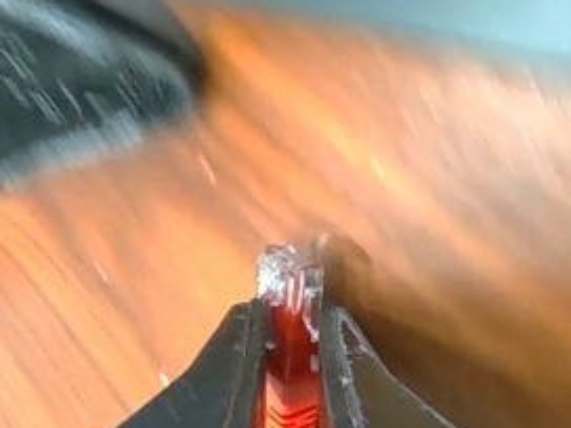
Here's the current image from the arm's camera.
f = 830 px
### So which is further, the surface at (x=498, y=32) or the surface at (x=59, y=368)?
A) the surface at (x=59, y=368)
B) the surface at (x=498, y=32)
A) the surface at (x=59, y=368)

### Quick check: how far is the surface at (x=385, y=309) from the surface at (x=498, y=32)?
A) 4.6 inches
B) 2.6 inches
B) 2.6 inches

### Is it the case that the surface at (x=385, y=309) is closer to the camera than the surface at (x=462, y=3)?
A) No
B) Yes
A) No

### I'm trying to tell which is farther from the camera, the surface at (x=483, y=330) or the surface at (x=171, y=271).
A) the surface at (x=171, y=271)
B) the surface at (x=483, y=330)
A) the surface at (x=171, y=271)

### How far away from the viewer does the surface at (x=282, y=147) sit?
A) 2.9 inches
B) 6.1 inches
B) 6.1 inches

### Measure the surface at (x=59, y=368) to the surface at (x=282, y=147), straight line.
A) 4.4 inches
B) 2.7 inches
A) 4.4 inches

